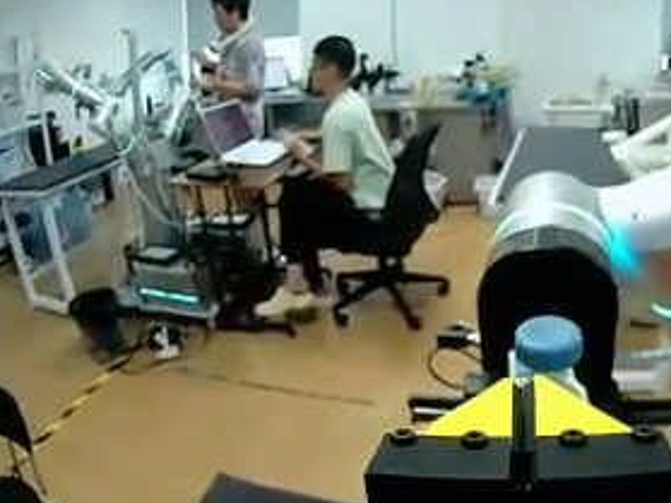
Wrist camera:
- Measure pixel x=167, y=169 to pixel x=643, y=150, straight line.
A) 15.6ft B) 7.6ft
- B
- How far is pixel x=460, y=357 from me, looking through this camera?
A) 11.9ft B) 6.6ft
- B
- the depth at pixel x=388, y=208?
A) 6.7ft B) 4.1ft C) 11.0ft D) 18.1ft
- A
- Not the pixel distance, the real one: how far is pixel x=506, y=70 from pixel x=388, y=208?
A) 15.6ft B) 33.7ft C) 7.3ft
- C
